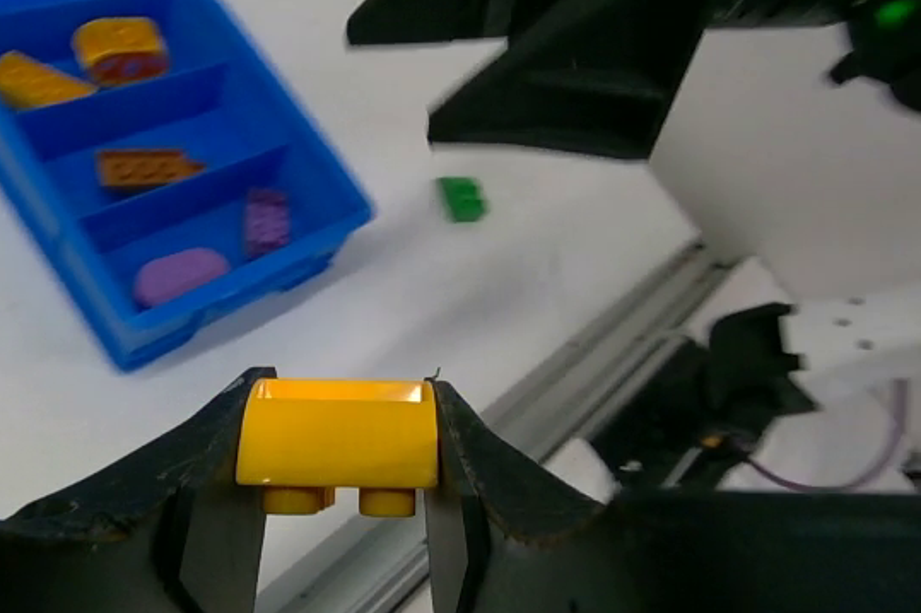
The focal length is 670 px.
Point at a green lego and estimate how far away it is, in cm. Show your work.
Pixel: (463, 198)
Endpoints: (456, 177), (470, 221)
Size in the image = sqrt((470 - 456)^2 + (221 - 177)^2) = 46 px
True size ≈ 4.3 cm
Depth = focal length * true size / size in the image = 670 * 4.3 / 46 = 62.6 cm
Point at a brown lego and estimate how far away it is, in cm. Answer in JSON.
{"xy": [129, 171], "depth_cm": 47.1}
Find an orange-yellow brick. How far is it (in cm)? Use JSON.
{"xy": [26, 82], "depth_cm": 47.0}
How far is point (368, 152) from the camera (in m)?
0.62
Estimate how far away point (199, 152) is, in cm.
53.2
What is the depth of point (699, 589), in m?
0.03
